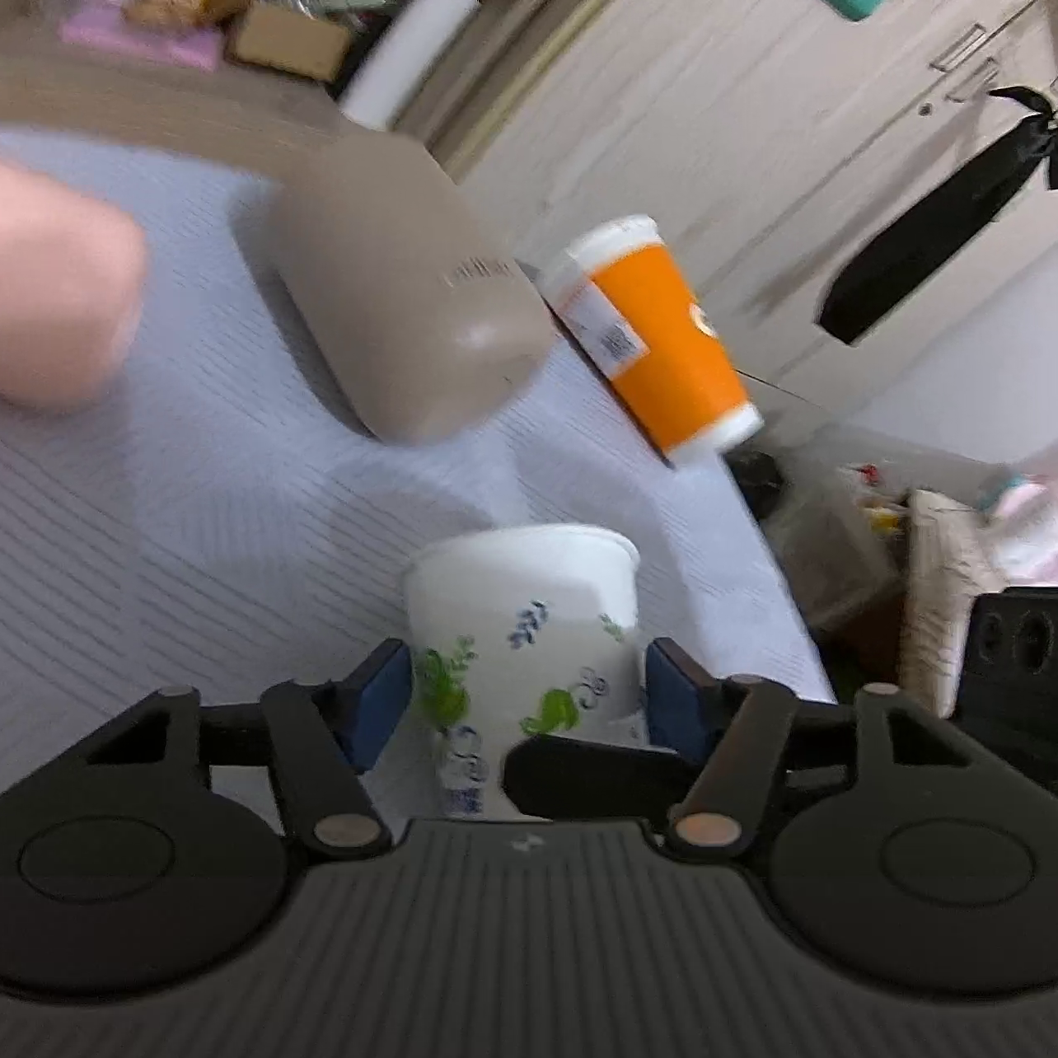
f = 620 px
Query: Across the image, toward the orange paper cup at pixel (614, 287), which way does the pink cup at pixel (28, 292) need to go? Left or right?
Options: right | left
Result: right
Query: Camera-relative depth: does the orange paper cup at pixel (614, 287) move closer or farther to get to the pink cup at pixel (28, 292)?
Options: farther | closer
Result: closer
